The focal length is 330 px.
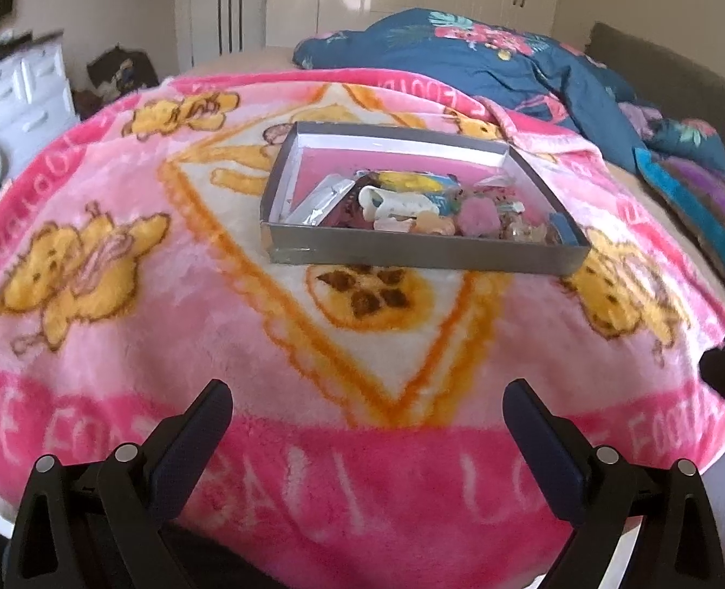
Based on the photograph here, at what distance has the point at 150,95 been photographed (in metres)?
0.474

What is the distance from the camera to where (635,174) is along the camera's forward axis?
561mm

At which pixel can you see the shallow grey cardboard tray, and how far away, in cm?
[420,258], 26.4 cm

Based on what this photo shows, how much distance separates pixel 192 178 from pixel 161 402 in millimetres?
273

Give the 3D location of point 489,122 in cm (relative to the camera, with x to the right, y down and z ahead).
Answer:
(23.8, -32.4, 53.4)

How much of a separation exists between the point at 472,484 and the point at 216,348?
0.175m

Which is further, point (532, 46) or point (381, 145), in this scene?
point (532, 46)

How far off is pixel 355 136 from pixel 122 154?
0.343 meters

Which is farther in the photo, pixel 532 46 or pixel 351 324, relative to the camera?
pixel 532 46

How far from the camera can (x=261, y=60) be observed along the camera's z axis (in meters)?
0.972

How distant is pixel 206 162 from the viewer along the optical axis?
14.19 inches

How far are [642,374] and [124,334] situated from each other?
40.5cm

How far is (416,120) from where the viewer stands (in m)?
0.501

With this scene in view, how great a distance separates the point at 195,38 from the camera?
220.4cm

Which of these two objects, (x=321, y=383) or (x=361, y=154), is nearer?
(x=321, y=383)

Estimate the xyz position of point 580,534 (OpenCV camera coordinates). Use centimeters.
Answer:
(4.4, 4.9, 4.3)

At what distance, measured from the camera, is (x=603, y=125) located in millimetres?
545

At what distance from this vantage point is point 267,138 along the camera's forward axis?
1.372ft

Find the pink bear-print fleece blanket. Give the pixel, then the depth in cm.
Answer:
(161,327), 19.5 cm
